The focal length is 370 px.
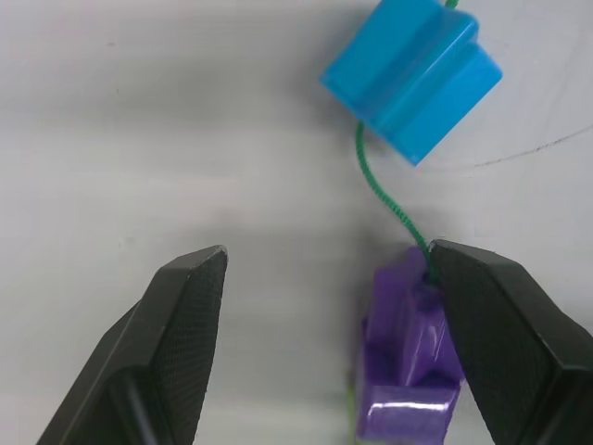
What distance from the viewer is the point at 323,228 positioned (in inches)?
4.52

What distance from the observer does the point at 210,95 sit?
0.106m

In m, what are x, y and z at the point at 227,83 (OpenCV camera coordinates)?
(-0.020, -0.039, 0.104)

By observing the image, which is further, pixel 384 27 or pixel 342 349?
pixel 342 349

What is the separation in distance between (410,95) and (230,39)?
53 millimetres

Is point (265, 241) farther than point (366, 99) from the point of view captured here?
Yes

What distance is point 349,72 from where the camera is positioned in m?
0.081

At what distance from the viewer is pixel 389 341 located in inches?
3.98

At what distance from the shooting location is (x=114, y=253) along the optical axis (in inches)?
5.09

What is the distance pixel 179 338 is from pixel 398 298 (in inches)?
2.37

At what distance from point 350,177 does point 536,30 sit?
6.1 centimetres

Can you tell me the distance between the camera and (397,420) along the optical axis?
0.094 metres

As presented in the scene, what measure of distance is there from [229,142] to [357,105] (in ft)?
0.145

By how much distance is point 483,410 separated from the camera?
73 millimetres

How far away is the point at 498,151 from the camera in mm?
104

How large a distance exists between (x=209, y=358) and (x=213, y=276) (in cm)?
1.9

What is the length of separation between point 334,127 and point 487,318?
0.205ft

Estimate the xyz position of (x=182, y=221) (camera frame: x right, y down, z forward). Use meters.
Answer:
(-0.038, 0.000, 0.121)

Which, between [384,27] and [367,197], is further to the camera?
[367,197]

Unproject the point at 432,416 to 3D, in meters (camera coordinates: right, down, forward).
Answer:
(0.035, 0.050, 0.093)

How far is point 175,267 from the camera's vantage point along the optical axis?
7.7cm
